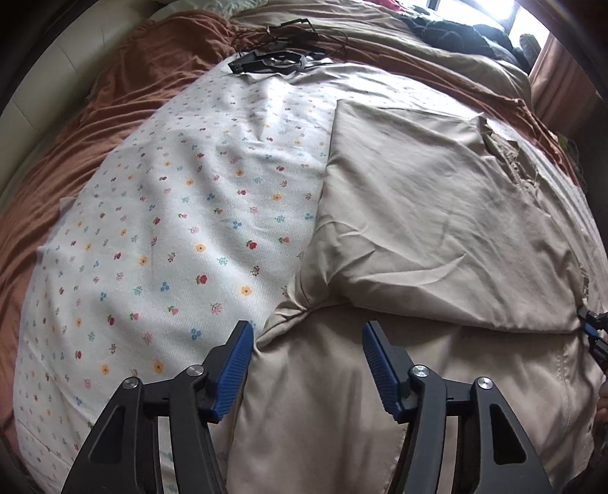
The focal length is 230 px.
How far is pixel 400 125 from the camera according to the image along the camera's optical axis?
0.801 ft

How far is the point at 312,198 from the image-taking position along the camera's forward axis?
0.626 ft

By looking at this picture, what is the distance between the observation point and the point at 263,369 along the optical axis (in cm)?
10.9

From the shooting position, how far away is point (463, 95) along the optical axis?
0.372m

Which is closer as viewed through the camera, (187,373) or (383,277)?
(187,373)

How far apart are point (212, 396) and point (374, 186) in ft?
0.608

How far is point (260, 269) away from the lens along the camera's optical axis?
0.156 meters

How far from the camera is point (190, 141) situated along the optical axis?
21.1 cm

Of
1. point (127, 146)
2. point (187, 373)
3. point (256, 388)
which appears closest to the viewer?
point (187, 373)

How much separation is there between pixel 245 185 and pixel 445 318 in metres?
0.188

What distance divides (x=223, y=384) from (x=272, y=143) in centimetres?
22.7

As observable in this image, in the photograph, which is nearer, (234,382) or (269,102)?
(234,382)

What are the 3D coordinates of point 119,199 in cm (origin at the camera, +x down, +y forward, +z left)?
(-6.4, 17.2, 18.4)

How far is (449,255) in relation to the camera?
6.34 inches

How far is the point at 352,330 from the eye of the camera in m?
0.131

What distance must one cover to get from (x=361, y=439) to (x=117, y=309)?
173mm

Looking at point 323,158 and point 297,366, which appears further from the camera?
point 323,158

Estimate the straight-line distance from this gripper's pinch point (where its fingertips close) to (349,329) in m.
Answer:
0.027

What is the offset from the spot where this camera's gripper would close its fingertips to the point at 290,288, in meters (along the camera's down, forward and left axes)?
(-0.020, 0.009, 0.009)

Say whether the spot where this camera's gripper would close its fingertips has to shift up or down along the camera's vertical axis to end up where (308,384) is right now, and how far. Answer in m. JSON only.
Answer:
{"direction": "down", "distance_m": 0.030}

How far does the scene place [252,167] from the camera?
0.659ft

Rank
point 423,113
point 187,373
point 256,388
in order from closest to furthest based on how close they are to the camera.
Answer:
1. point 187,373
2. point 256,388
3. point 423,113

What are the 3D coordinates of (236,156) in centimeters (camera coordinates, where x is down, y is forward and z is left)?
(-10.5, 20.5, 6.7)

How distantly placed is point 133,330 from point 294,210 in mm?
149

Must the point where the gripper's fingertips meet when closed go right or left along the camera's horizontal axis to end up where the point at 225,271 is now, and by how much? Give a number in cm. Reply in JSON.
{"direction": "left", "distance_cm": 5.3}

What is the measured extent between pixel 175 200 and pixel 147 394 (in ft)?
0.523

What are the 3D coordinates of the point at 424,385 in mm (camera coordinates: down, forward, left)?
(42, 66, -41)
